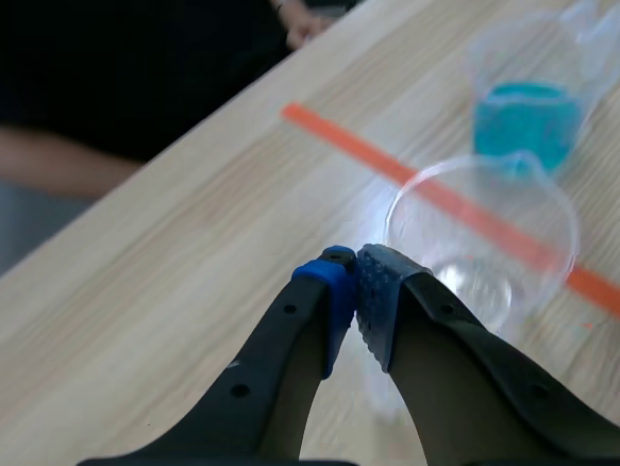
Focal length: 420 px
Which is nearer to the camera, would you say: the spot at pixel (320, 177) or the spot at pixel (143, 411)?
spot at pixel (143, 411)
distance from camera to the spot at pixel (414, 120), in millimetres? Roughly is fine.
388
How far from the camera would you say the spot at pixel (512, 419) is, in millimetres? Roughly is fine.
60
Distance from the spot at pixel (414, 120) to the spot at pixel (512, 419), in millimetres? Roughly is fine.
360
